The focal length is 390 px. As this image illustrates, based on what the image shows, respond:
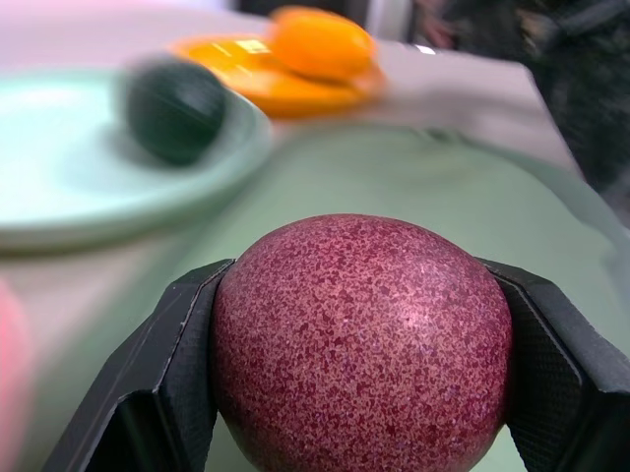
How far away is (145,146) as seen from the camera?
21.0 centimetres

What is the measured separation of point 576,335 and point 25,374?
13.2 centimetres

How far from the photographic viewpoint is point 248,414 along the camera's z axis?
0.222 feet

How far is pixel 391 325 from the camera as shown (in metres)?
0.064

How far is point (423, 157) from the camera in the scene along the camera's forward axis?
26.2cm

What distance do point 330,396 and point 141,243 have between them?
0.128 metres

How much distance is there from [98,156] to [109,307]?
0.388 ft

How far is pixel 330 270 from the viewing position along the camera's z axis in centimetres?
7.0

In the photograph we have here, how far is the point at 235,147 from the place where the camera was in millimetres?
229

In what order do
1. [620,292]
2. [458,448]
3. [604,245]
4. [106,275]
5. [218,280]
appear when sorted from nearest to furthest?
1. [458,448]
2. [218,280]
3. [106,275]
4. [620,292]
5. [604,245]

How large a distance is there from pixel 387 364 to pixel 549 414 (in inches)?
1.11

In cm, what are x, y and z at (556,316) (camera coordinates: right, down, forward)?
(4.2, 1.4, 6.7)

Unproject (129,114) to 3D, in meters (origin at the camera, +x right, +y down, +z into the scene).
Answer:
(-0.098, -0.066, 0.203)

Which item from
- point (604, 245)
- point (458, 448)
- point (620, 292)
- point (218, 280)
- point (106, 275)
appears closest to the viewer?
point (458, 448)

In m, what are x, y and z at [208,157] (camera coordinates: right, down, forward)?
(-0.061, -0.046, 0.219)

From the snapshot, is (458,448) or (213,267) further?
(213,267)

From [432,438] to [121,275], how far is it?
0.126 meters

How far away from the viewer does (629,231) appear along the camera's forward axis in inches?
8.49

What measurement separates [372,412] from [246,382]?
0.072 ft

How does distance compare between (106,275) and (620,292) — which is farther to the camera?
(620,292)

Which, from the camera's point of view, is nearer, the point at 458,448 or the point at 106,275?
the point at 458,448

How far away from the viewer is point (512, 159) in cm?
27.9

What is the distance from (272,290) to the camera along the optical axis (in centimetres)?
7.0
